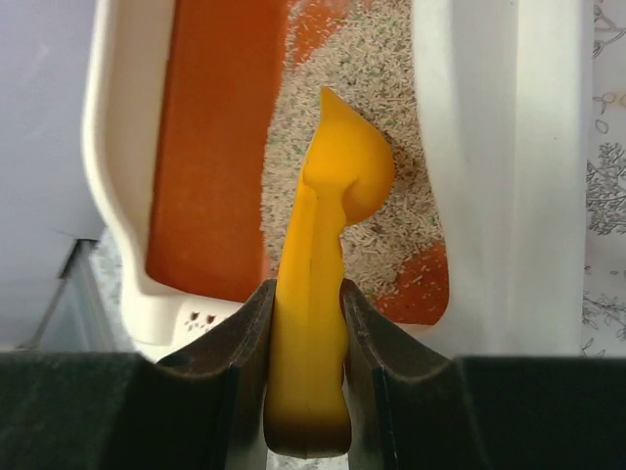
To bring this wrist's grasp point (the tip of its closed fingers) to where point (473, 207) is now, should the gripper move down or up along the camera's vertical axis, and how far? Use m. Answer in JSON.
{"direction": "up", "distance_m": 0.029}

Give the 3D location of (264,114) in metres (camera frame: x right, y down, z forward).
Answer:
(-0.047, -0.121, 0.371)

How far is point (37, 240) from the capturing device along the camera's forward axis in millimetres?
605

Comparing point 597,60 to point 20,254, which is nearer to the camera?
point 597,60

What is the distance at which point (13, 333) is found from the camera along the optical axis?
711mm

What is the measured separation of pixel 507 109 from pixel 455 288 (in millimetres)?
64

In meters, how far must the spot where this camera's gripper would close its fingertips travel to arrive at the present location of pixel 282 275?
0.021

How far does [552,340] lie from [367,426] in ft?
0.299

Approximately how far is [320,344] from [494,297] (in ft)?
0.208

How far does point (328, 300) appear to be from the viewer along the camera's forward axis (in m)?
0.123

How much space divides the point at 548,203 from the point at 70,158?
603 mm

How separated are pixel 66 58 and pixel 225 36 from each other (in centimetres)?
24.9

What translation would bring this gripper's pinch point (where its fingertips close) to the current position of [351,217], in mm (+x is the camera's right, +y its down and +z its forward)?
(20, -29, 36)

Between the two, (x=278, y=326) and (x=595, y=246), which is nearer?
(x=278, y=326)

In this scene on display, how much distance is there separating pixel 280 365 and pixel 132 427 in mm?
73

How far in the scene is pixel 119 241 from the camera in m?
0.263

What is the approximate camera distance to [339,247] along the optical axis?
14.7cm

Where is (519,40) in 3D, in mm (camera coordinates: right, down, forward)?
(73, -70, 135)

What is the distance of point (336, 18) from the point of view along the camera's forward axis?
0.343 m

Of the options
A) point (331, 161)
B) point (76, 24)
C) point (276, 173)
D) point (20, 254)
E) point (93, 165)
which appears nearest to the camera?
point (331, 161)

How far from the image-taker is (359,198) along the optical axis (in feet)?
0.606

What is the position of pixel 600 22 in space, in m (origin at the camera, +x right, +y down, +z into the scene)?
(0.167, -0.127, 0.222)

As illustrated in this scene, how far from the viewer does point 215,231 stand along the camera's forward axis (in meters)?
0.333

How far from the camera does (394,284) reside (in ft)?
0.914

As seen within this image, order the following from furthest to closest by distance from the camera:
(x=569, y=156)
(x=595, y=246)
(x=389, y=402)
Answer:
1. (x=595, y=246)
2. (x=569, y=156)
3. (x=389, y=402)

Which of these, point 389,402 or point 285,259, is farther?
point 285,259

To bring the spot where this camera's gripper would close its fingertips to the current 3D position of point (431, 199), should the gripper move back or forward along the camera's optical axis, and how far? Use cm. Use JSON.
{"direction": "forward", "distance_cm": 11.4}
